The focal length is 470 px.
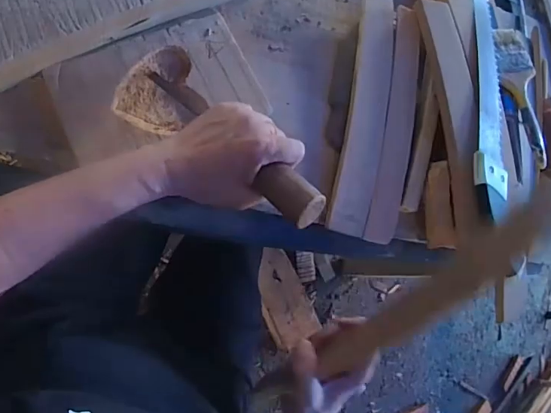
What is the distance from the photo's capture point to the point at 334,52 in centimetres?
57.5

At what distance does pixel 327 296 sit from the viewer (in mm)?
1260

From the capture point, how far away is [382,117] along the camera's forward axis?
0.56 metres

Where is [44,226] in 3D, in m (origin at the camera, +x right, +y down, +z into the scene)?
(-0.171, 0.019, 0.319)

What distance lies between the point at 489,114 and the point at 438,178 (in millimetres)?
119

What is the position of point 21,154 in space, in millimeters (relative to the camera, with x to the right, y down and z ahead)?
(-275, -53, 450)

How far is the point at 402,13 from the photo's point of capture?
0.59 metres

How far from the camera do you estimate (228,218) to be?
50.8 centimetres

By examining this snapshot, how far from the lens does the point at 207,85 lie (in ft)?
1.65

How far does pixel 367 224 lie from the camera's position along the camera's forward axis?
0.55 metres

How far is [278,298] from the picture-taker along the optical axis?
3.818 ft

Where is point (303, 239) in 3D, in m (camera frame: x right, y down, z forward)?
(0.034, 0.039, 0.551)

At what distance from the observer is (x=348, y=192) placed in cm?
54.5

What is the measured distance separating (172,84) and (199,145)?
0.500 feet
